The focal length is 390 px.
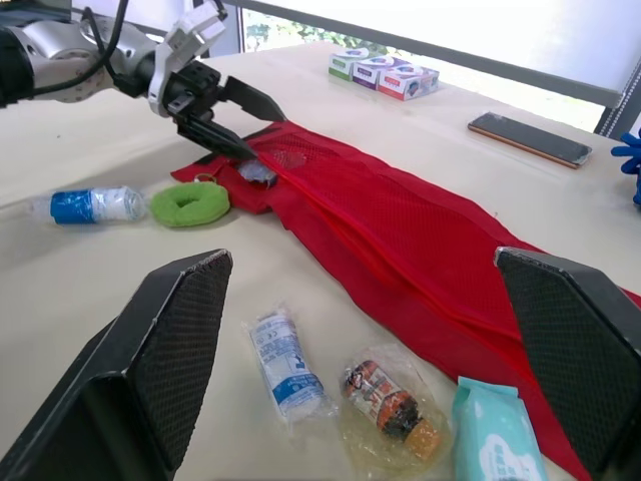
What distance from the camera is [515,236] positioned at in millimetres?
366

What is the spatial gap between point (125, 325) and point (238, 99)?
1.306 ft

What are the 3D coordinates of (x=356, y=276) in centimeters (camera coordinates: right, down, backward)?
(2.6, 3.0, -32.1)

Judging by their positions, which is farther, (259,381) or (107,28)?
(107,28)

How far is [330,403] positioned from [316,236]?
0.153 m

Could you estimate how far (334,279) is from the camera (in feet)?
1.064

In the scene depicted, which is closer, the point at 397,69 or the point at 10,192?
the point at 10,192

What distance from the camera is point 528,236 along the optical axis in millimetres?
371

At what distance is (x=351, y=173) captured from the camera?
0.420 meters

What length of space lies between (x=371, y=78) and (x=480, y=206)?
0.353 meters

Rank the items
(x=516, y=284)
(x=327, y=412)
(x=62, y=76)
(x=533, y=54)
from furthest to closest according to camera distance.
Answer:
(x=533, y=54)
(x=62, y=76)
(x=327, y=412)
(x=516, y=284)

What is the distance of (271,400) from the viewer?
0.234m

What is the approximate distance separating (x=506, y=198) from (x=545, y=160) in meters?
0.133

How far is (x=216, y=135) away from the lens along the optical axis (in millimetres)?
380

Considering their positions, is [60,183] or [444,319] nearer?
[444,319]

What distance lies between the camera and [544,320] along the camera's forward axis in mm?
81

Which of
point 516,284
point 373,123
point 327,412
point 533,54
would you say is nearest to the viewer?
point 516,284

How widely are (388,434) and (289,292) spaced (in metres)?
0.130

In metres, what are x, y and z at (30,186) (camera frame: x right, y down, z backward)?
(-0.307, -0.055, -0.400)

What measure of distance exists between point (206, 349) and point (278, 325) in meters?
0.177

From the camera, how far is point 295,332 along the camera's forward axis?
10.27 inches

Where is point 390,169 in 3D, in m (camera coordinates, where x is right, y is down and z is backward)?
(0.072, -0.078, -0.433)

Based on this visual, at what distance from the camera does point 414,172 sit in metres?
0.453
